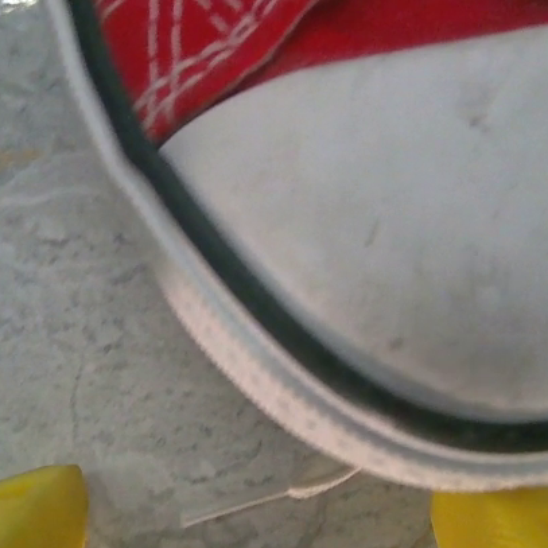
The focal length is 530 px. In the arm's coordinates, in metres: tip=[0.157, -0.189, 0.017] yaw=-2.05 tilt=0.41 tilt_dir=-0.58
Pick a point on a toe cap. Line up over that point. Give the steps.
Toe cap: pixel (443, 237)
Going straight down, the gripper lands at: (253, 477)
Error right in the picture: about 0.017 m
Error up in the picture: about 0.041 m
Picture right, in the arm's axes = (cos(yaw), sin(yaw)) = (cos(-2.05), sin(-2.05)) = (-0.461, -0.887)
Picture up, in the arm's axes = (-sin(yaw), cos(yaw)) = (0.887, -0.461)
Move = error right * picture right + error up * picture up = 0.017 * (-0.461, -0.887) + 0.041 * (0.887, -0.461) = (0.029, -0.034) m
Target = tip + move = (0.157, -0.189) + (0.029, -0.034) = (0.186, -0.223) m
Length of the move = sqrt(0.029^2 + (-0.034)^2) = 0.045 m
Lined up before moving (within 0.02 m)? 0.045 >= 0.02, so no
